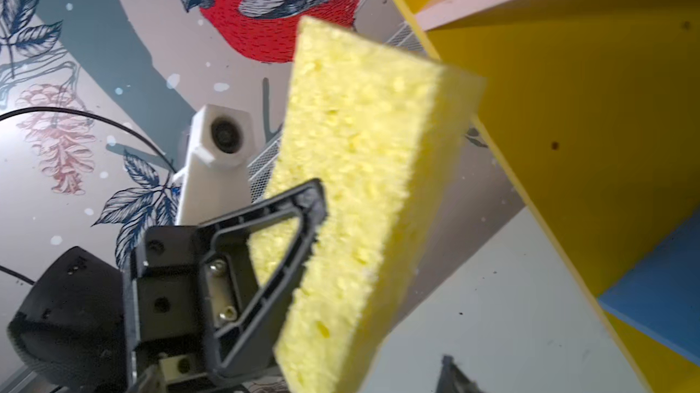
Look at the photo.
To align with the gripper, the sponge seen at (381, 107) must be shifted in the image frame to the left.
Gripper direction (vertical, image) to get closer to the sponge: up.
